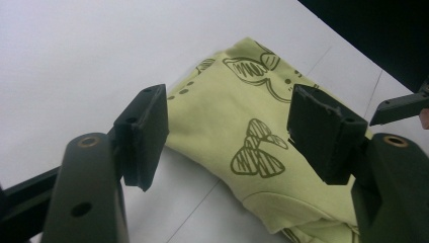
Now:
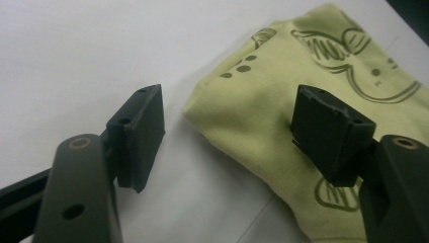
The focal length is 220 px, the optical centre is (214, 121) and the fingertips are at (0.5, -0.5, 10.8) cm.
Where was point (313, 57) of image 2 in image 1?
[240, 76]
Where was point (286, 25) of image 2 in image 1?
[221, 55]
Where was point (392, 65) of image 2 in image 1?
[298, 75]
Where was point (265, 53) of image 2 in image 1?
[201, 78]
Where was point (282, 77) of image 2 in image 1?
[215, 94]
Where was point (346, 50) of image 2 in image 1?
[265, 68]
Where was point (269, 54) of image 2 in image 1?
[204, 78]
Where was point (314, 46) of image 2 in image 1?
[242, 67]
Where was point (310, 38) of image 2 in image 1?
[238, 63]
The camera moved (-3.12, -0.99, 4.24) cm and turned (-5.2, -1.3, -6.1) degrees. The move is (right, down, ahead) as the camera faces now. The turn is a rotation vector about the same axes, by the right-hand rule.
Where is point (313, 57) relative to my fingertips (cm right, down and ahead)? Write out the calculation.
In image 1: (240, 76)
Lens distortion: small
Corrected for the turn = (240, 76) rotated by (5.2, 1.3, 6.1) degrees = (252, 58)
Disparity in x = 252 - 313 = -61 px
Pixels from centre = 252 - 214 = 38 px
Depth = (focal length * move right - pixels from centre * move ahead) / disparity = (220 * (-3.12) - 38 * 4.24) / (-61) = (-686.4 - 161.12) / (-61) = -847.52 / (-61) = 13.9 cm
Right of the camera = (x - centre x) * depth / focal length = (313 - 214) * 13.9 / 220 = 6.3 cm
Down from the camera = (y - centre y) * depth / focal length = (57 - 121) * 13.9 / 220 = -4.0 cm
From the fingertips = (right, down, depth) - fingertips = (6.3, -4.0, 13.9) - (0.5, -0.5, 10.8) = (5.8, -3.5, 3.1) cm
Would the fingertips close on that exact spot? no
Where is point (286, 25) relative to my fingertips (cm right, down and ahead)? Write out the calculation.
In image 1: (221, 55)
Lens distortion: small
Corrected for the turn = (221, 55) rotated by (5.2, 1.3, 6.1) degrees = (235, 34)
Disparity in x = 235 - 286 = -51 px
Pixels from centre = 235 - 214 = 21 px
Depth = (focal length * move right - pixels from centre * move ahead) / disparity = (220 * (-3.12) - 21 * 4.24) / (-51) = (-686.4 - 89.04) / (-51) = -775.44 / (-51) = 15.2 cm
Right of the camera = (x - centre x) * depth / focal length = (286 - 214) * 15.2 / 220 = 5.0 cm
Down from the camera = (y - centre y) * depth / focal length = (25 - 121) * 15.2 / 220 = -6.6 cm
From the fingertips = (right, down, depth) - fingertips = (5.0, -6.6, 15.2) - (0.5, -0.5, 10.8) = (4.5, -6.1, 4.4) cm
Would the fingertips close on that exact spot? no
